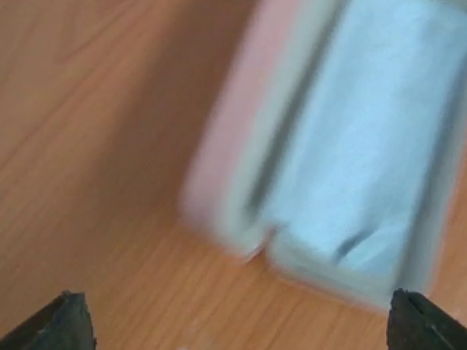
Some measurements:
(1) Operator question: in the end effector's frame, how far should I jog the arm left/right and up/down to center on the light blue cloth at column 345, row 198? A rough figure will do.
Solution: Right: 5 centimetres, down: 5 centimetres.
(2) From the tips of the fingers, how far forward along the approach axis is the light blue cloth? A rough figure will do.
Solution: 13 centimetres.
